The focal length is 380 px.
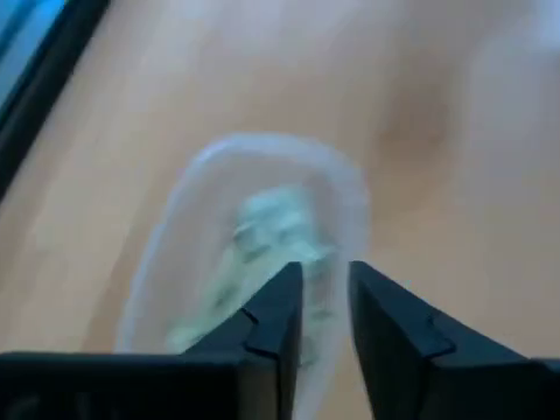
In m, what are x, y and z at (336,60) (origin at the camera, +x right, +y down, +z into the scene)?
(0.039, -0.103, 0.260)

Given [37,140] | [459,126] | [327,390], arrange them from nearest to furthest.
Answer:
[327,390] < [459,126] < [37,140]

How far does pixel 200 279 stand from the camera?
0.682 feet

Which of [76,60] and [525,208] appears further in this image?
[76,60]

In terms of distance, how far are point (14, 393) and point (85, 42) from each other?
1.034 feet

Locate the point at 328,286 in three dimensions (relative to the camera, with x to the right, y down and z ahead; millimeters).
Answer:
(26, 41, 200)

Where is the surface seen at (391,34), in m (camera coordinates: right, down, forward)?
(0.078, -0.123, 0.264)

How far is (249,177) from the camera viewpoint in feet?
0.75

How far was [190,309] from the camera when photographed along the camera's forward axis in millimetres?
201

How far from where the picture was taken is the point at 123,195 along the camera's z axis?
0.779 ft

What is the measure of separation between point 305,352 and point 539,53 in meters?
0.24

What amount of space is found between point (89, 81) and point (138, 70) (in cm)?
3.7

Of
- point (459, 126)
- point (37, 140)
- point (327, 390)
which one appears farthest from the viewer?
point (37, 140)

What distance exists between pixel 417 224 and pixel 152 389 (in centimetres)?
20.0

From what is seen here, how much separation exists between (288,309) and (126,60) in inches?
10.53

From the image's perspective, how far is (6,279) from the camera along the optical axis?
223 mm

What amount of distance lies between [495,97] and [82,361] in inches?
10.57

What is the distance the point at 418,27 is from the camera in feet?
0.86

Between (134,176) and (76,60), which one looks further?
(76,60)

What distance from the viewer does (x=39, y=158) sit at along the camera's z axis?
0.831 ft

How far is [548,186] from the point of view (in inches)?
8.40

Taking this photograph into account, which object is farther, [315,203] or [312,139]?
[312,139]

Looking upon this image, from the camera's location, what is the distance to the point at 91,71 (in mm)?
277
